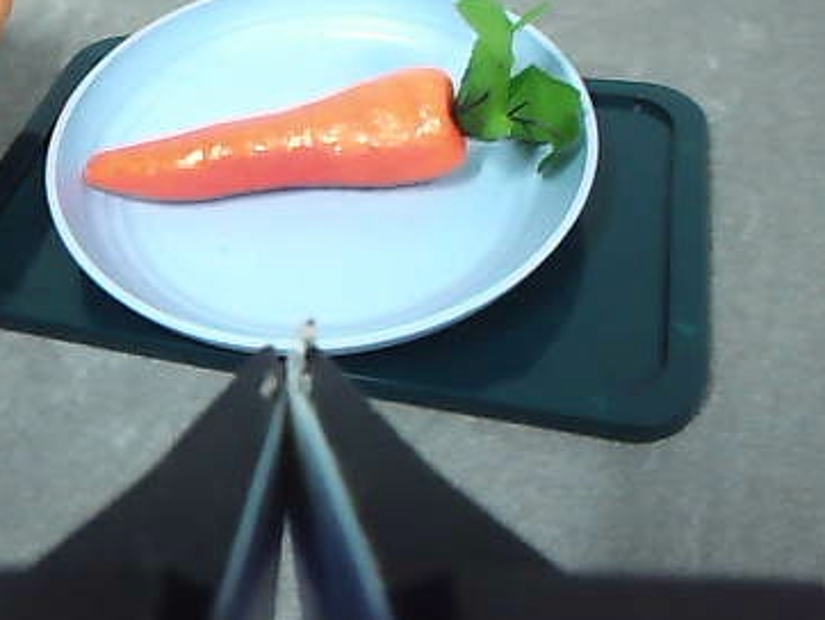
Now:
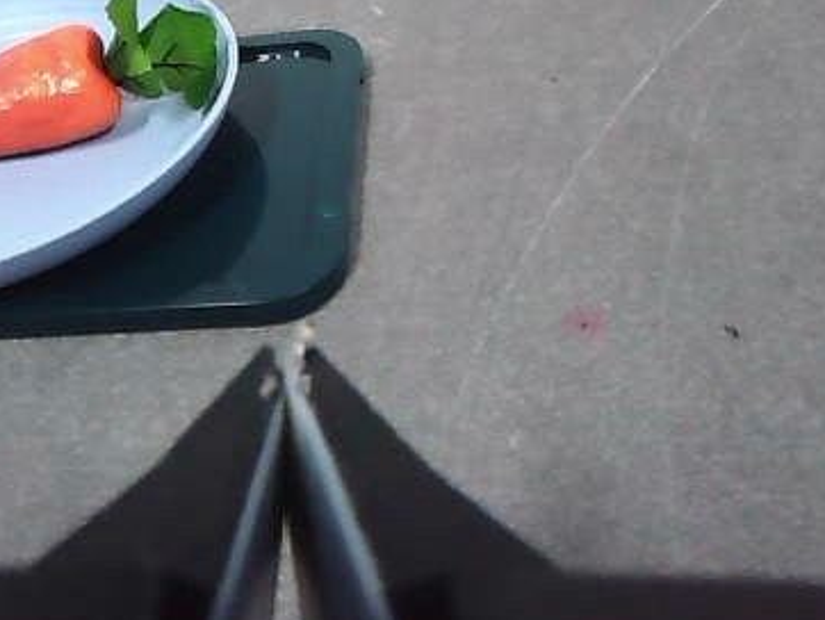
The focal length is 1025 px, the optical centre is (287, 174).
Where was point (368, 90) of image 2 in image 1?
[709, 168]
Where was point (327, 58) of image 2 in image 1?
[667, 123]
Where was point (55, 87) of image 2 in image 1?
[409, 134]
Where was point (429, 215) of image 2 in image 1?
[786, 343]
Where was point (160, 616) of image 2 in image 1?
on the gripper
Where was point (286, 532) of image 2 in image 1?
on the gripper
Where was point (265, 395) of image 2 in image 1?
on the gripper
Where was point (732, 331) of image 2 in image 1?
out of view
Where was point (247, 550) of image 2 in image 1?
on the gripper
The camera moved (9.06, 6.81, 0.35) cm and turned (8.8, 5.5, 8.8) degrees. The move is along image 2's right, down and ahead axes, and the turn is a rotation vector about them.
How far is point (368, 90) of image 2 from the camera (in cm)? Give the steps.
Same point in image 1: (709, 168)
Lens distortion: small
Without the rotation = (709, 168) rotated by (-8.8, -5.5, -8.8) degrees = (607, 268)
Disparity in x = 607 - 368 = 239 px
Pixels from centre = 607 - 287 = 320 px
Depth = (focal length · move right - pixels from centre · move ahead) / disparity = (1025 · 9.06 - 320 · 0.35) / 239 = (9286.5 - 112) / 239 = 9174.5 / 239 = 38.4 cm
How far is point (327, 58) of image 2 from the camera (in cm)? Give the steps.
Same point in image 1: (667, 123)
Lens distortion: small
Without the rotation = (667, 123) rotated by (-8.8, -5.5, -8.8) degrees = (559, 231)
Disparity in x = 559 - 327 = 232 px
Pixels from centre = 559 - 287 = 272 px
Depth = (focal length · move right - pixels from centre · move ahead) / disparity = (1025 · 9.06 - 272 · 0.35) / 232 = (9286.5 - 95.2) / 232 = 9191.3 / 232 = 39.6 cm
